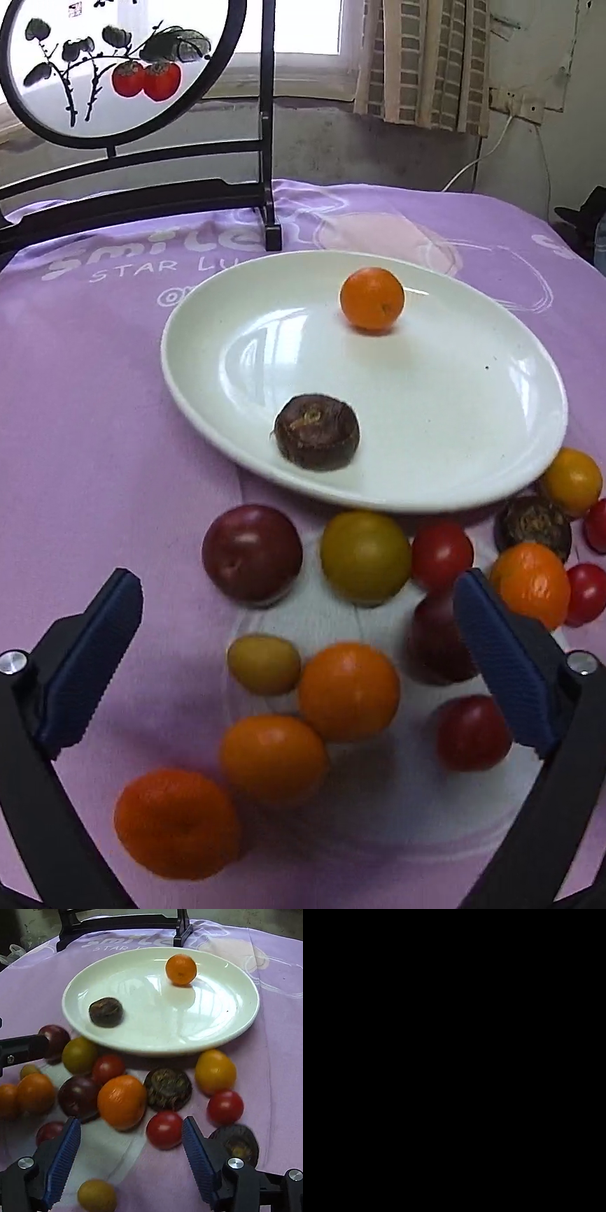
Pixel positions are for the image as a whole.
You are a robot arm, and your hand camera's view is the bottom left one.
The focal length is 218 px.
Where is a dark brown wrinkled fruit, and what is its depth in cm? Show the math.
Location: (105, 1011)
Edges: (90, 1018), (123, 1007)
Size in pixels = √((123 − 90)² + (1018 − 1007)²) = 35 px
Actual size ≈ 4.0 cm
Distance = focal length × actual size ÷ size in pixels = 218 × 4.0 ÷ 35 = 24.9 cm
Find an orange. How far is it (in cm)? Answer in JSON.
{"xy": [180, 969], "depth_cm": 28.4}
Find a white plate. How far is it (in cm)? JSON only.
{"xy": [219, 1022], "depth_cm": 24.0}
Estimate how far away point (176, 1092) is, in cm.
17.4
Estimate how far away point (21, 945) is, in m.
1.347
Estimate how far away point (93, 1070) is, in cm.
20.1
